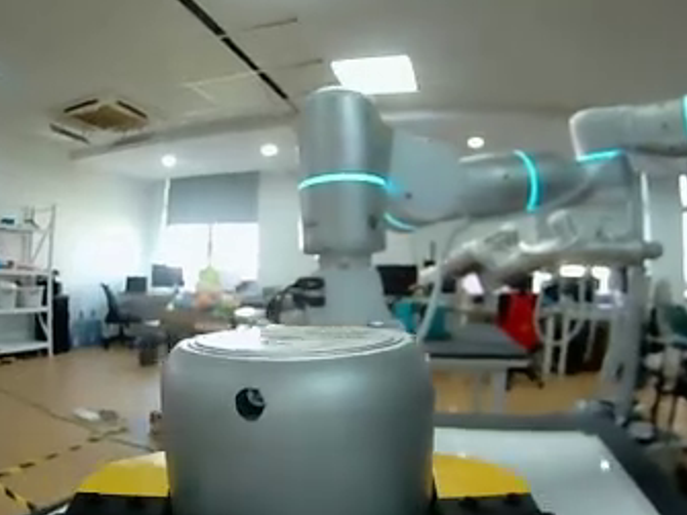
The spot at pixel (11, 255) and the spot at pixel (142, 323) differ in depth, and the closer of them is the spot at pixel (11, 255).
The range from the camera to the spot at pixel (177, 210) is 5.31 m.
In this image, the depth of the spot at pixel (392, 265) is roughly 4.72 m.
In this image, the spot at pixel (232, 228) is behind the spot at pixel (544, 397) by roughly 1.83 m.
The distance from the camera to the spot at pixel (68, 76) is 2.83 m.
